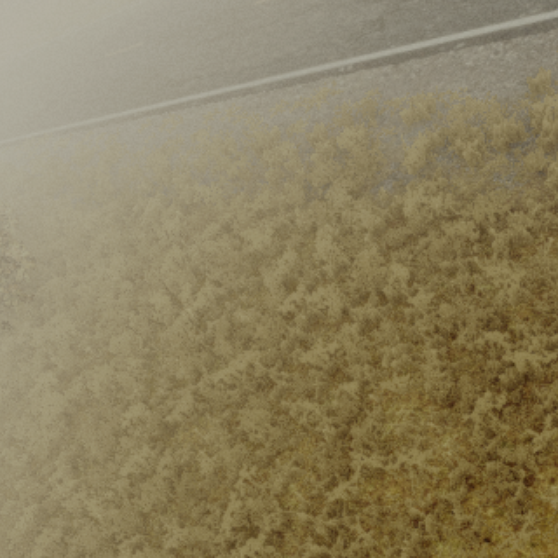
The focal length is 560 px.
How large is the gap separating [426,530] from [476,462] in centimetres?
101

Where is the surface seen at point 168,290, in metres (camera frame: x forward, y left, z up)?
(12.12, 2.44, -0.32)

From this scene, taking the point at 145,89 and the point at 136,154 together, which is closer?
the point at 136,154

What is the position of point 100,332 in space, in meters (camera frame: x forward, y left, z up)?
(11.54, 3.80, -1.18)

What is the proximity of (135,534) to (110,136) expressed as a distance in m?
13.3

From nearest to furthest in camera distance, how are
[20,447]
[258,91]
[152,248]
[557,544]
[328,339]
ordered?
[557,544] → [328,339] → [20,447] → [152,248] → [258,91]

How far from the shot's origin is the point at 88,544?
25.5 feet

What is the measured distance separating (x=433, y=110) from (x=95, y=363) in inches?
328

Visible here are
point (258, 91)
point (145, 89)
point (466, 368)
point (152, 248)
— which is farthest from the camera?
point (145, 89)

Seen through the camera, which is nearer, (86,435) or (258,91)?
(86,435)

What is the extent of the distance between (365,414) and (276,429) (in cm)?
130

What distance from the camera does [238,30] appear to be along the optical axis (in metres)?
17.5

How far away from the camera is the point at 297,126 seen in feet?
42.8

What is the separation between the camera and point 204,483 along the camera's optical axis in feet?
25.9

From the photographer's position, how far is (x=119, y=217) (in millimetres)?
15023

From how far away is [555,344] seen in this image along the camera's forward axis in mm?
7147

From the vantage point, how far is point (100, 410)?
9959 mm

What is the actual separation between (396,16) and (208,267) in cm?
695

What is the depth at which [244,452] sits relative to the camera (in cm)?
816

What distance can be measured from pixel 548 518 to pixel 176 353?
20.2ft

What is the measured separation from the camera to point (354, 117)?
1236 cm

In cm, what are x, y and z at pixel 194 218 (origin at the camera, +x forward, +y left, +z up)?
(1216, 184, 117)

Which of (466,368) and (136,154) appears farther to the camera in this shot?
(136,154)
